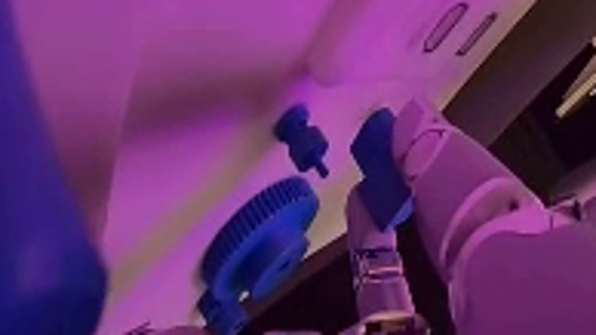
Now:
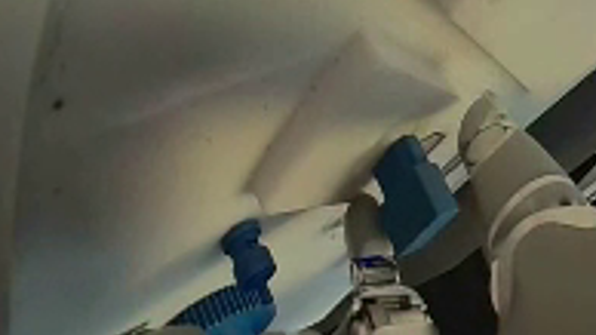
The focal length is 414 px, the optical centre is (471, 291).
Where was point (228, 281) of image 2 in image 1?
[282, 169]
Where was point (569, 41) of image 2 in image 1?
out of view
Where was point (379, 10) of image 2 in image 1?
out of view
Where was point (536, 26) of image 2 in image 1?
out of view
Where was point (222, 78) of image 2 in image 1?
out of view
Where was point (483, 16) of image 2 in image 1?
out of view
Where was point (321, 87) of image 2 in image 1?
out of view
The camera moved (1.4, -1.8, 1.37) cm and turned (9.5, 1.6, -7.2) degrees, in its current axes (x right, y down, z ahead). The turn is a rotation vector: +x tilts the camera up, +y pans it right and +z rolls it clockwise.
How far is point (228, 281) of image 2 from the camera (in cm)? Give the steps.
In image 1: (282, 169)
Lens distortion: too large to triangulate
Depth ≈ 14.7 cm
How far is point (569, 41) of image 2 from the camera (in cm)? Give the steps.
In image 1: out of view, so can't triangulate
Depth ≈ 14.8 cm
